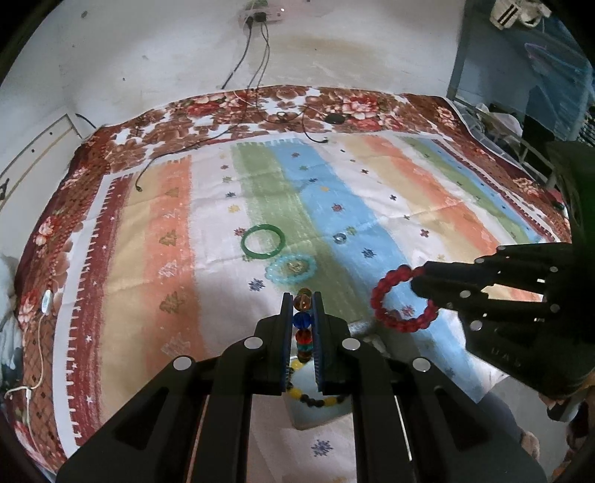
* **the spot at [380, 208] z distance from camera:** 18 in
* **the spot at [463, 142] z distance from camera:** 33 in
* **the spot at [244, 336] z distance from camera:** 10 in
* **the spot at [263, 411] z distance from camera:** 8 in
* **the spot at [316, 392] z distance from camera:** 9 in
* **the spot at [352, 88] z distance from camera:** 36 in
